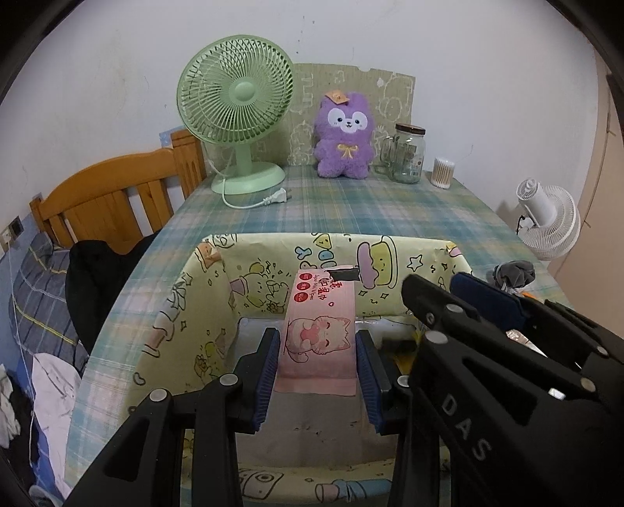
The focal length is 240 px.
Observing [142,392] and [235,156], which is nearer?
[142,392]

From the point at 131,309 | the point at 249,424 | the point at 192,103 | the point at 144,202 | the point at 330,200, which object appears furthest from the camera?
the point at 144,202

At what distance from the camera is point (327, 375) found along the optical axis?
109 millimetres

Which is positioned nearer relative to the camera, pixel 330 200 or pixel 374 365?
pixel 374 365

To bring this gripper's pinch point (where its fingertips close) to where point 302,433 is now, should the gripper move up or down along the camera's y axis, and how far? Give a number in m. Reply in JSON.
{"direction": "down", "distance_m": 0.079}

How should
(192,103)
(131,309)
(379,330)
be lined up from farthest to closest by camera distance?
(192,103), (131,309), (379,330)

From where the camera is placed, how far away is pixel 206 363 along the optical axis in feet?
0.464

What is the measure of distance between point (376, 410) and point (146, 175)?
2.437 ft

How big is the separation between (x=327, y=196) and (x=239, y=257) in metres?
0.310

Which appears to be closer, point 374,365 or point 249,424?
point 249,424

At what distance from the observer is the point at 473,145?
1.772 feet

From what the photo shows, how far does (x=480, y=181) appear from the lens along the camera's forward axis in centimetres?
62.2

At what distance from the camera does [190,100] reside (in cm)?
27.5

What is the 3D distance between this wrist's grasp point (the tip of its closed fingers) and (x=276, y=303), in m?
0.079

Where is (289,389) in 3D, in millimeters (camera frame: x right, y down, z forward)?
(-13, 57, 108)

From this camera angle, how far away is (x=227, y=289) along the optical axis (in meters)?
0.185

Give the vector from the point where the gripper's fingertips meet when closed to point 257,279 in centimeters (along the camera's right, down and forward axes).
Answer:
(-4.4, -2.9, 5.6)

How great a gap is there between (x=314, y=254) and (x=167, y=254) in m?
0.261

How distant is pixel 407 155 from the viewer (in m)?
0.474

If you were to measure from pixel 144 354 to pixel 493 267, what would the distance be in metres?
0.411

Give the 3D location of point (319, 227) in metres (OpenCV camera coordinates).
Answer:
(0.008, -0.069, 0.358)

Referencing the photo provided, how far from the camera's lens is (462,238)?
347 mm

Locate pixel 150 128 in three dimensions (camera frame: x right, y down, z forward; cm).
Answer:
(-44.9, -39.6, 45.1)

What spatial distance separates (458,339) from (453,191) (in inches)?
22.80

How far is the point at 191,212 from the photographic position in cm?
40.4

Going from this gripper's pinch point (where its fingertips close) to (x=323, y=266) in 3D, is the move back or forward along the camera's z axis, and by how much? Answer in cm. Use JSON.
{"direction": "forward", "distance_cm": 4.9}
